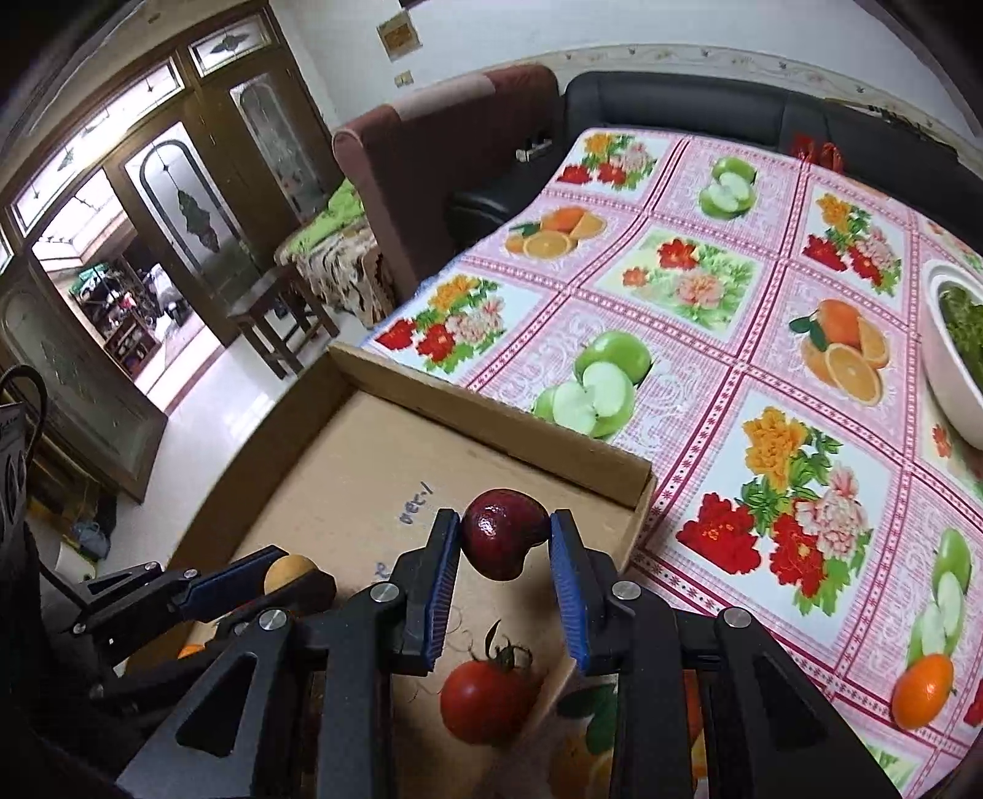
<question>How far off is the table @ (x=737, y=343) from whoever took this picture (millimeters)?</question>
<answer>187</answer>
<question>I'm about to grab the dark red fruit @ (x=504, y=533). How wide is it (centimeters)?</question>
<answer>2.4</answer>
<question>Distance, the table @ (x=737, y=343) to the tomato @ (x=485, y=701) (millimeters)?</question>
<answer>217</answer>
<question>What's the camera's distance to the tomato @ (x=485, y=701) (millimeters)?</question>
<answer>100</answer>
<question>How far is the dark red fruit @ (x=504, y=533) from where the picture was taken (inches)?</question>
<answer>4.4</answer>
